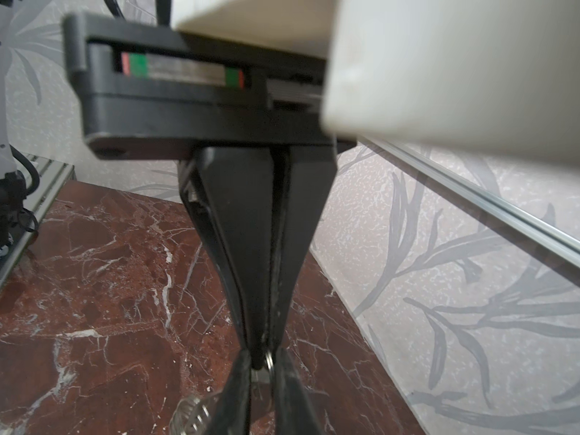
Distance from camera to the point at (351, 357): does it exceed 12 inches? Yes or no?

yes

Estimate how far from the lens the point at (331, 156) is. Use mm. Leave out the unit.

83

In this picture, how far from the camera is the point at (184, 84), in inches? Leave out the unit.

2.3

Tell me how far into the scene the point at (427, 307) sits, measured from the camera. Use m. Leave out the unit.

0.584

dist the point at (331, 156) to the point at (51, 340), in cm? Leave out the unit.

43.2

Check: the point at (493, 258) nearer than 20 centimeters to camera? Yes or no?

no

